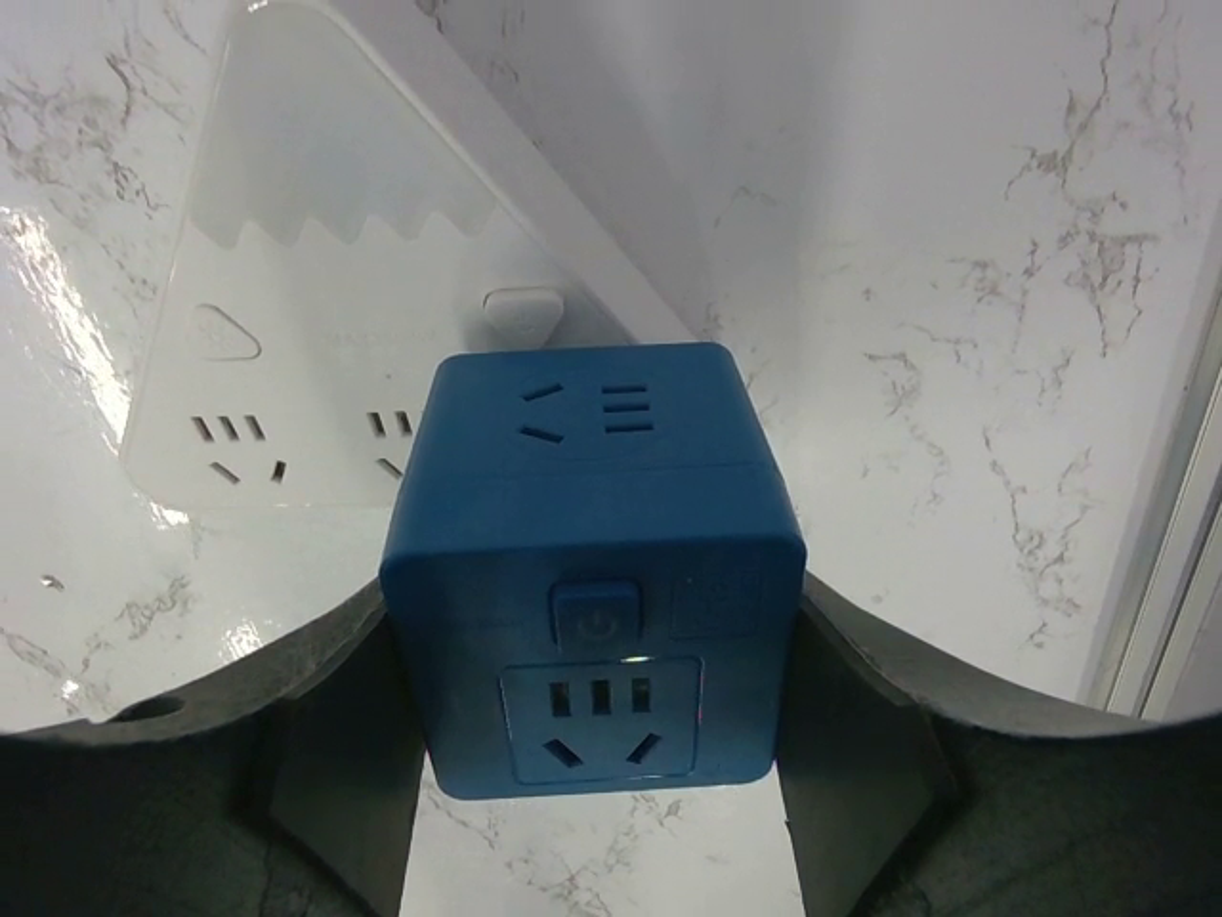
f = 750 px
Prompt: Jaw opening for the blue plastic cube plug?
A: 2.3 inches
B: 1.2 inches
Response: A

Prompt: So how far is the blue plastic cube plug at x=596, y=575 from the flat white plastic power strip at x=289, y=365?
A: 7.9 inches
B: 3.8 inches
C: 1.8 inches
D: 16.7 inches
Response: B

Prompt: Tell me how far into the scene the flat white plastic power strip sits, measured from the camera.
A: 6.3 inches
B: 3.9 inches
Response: A

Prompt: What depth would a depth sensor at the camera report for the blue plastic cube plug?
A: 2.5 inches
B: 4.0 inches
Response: B

